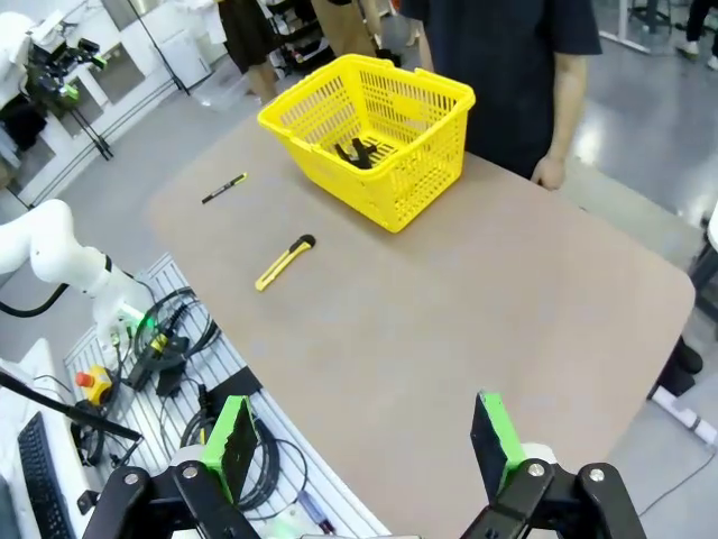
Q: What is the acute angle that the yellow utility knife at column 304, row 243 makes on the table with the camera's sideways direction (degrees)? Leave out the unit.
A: 44
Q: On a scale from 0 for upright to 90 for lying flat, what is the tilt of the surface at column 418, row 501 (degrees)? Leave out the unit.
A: 90
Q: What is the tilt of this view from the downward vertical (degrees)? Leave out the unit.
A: 38
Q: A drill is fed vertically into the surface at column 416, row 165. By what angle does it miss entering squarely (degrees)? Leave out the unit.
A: 80
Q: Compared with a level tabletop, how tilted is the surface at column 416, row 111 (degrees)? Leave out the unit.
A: 83
